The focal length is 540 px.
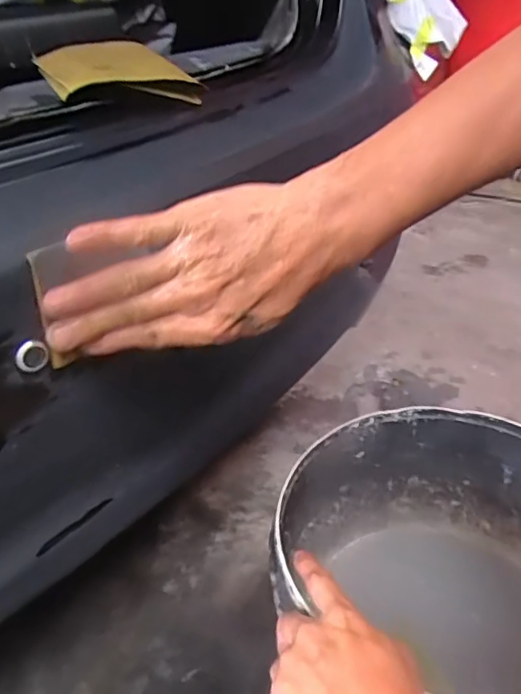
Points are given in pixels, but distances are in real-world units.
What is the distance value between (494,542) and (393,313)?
912 mm

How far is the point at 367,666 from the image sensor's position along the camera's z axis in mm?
320

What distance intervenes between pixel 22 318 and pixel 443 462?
472 millimetres

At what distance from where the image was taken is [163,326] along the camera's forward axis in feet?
1.123

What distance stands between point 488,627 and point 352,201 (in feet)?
1.683

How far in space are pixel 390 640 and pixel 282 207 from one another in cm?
27.7

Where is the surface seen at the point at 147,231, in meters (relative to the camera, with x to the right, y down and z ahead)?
(-0.066, -0.067, 0.315)

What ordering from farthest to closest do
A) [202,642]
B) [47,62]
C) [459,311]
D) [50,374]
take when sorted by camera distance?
[459,311] → [202,642] → [47,62] → [50,374]

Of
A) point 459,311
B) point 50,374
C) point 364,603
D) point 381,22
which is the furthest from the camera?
point 459,311

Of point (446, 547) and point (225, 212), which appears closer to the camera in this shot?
point (225, 212)

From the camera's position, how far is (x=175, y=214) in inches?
12.64

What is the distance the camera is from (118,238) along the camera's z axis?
311mm

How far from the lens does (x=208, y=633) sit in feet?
2.552

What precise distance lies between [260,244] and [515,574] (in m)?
0.511

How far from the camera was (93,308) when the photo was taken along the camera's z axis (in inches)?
13.08

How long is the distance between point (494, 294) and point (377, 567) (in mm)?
989

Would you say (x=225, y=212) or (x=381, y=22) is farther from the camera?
(x=381, y=22)

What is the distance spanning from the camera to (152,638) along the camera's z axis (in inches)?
30.66

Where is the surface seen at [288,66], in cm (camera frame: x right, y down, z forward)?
(3.0, -29.4, 57.0)

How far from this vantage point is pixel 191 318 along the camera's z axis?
33.3 centimetres

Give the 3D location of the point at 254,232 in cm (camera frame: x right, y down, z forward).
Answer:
(-0.4, -6.7, 31.7)

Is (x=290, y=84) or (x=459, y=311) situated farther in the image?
(x=459, y=311)

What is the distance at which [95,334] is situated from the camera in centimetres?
34.2
